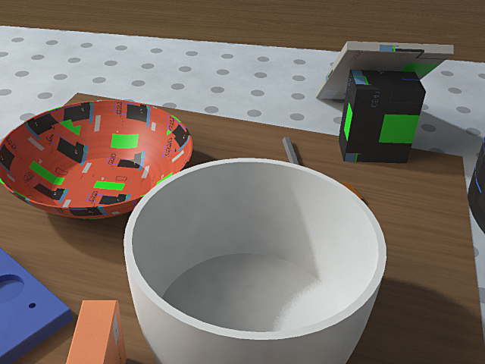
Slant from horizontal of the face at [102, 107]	64°
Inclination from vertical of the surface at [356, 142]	0°
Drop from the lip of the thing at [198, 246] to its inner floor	75 millimetres
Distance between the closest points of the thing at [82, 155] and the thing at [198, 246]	40 millimetres
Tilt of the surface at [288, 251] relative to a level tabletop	78°
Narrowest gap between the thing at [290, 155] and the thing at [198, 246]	106 millimetres
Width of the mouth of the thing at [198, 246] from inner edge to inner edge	134 millimetres
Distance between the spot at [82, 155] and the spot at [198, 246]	170 millimetres
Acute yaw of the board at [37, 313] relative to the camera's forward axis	51°
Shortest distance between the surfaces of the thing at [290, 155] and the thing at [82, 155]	96 millimetres
